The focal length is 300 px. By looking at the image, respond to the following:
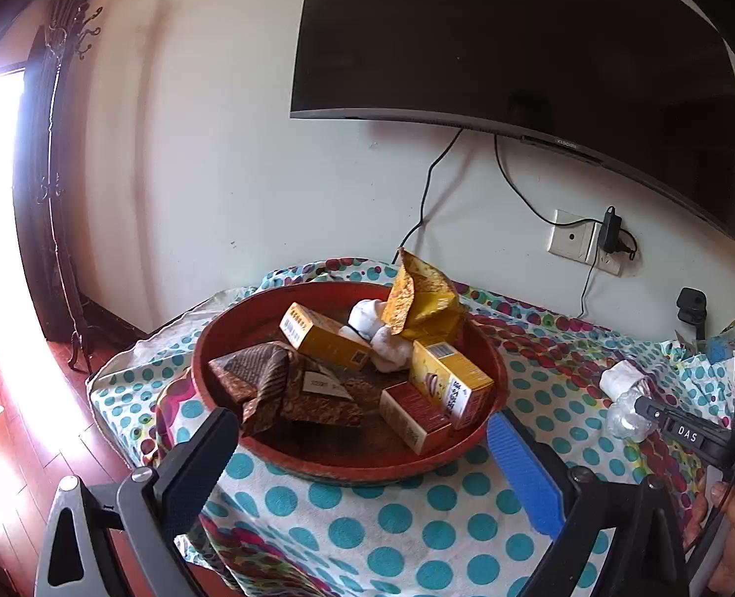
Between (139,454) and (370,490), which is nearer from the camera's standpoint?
(370,490)

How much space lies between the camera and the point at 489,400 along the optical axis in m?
0.258

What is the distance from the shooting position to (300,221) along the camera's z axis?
2.196 feet

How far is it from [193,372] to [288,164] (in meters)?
0.540

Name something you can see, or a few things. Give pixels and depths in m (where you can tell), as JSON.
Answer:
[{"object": "round red tray", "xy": [348, 470], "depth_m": 0.169}, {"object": "red box", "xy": [412, 415], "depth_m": 0.233}, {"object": "yellow bag", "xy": [424, 299], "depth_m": 0.324}, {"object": "television", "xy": [516, 52]}]

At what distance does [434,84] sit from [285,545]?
0.611 metres

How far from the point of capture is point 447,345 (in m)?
0.296

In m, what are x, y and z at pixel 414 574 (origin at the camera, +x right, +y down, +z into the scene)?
(0.032, 0.176, 0.133)

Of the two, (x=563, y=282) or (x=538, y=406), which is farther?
(x=563, y=282)

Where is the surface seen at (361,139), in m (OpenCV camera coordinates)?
(-0.012, -0.324, 0.556)

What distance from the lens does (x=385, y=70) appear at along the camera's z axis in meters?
0.399

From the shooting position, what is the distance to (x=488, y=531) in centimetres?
16.0

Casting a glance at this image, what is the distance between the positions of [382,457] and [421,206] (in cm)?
46.6

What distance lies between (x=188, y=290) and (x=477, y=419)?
3.201ft

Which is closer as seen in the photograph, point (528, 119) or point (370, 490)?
point (370, 490)

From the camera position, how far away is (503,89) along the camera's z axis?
352 mm

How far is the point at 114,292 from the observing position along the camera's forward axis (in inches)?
45.83

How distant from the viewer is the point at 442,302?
31.4cm
